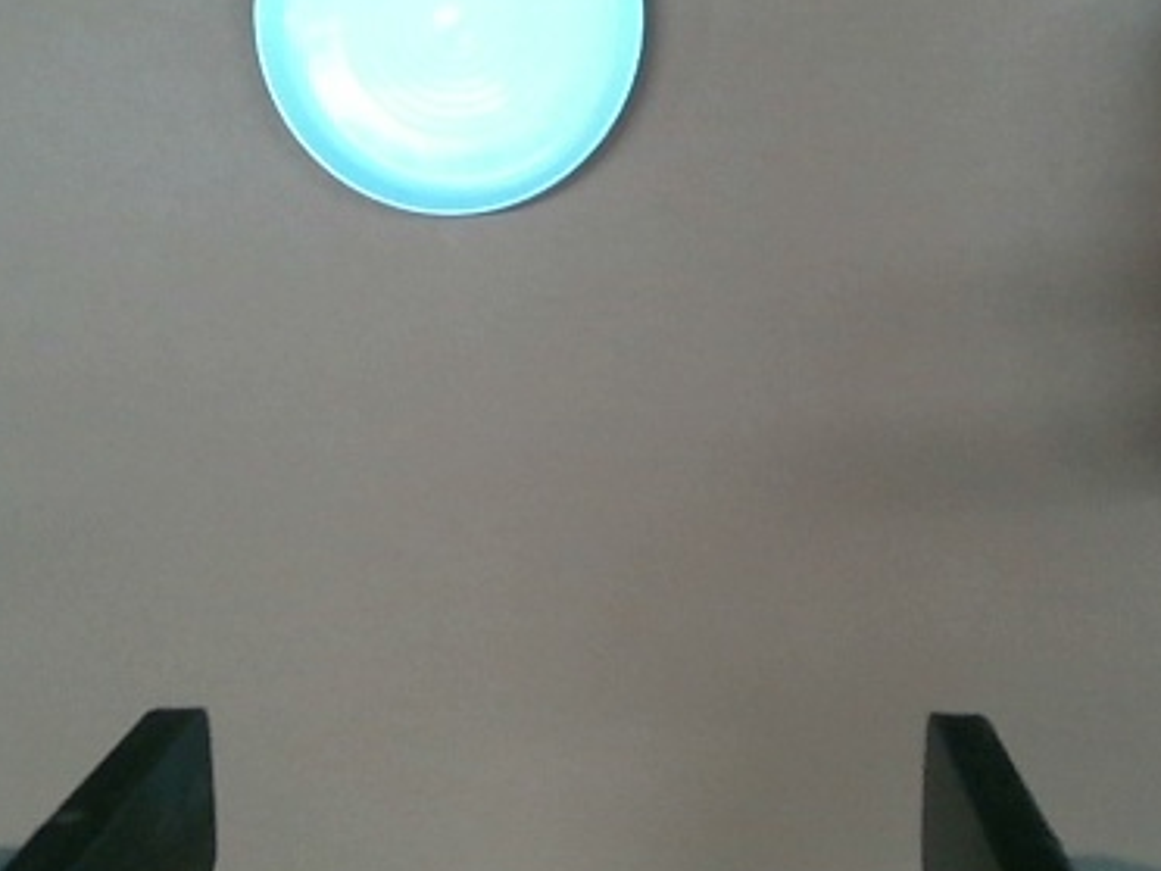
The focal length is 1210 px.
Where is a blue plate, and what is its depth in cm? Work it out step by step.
Location: (454, 14)
Endpoints: (254, 15), (644, 15)
Apparent size = 644 - 254 = 390 px
Real size ≈ 18.6 cm
Depth = focal length * real size / apparent size = 1210 * 18.6 / 390 = 57.7 cm
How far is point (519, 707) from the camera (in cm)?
63.4
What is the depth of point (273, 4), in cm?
57.6
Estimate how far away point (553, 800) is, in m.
0.640
